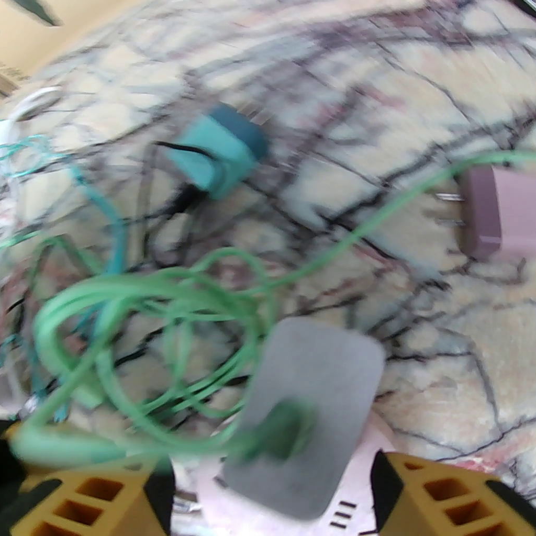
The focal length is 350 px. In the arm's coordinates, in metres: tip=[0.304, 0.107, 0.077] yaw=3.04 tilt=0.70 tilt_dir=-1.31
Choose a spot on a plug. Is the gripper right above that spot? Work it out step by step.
Plug: at (226, 144)
Going straight down, the gripper lands at: (326, 396)
Gap right in the image ~ -0.046 m
Gap up in the image ~ 0.130 m
Image right, in the arm's axes = (cos(yaw), sin(yaw)) = (cos(3.04), sin(3.04)) = (-0.995, 0.101)
Image up, in the arm's axes = (-sin(yaw), cos(yaw)) = (-0.101, -0.995)
Move = gap right * image right + gap up * image up = -0.046 * (-0.995, 0.101) + 0.130 * (-0.101, -0.995) = (0.033, -0.134) m
Target = tip + move = (0.304, 0.107) + (0.033, -0.134) = (0.337, -0.027) m
Distance to move = sqrt(0.033**2 + (-0.134)**2) = 0.138 m
Lined up (within 0.02 m)? 0.138 >= 0.02, so no
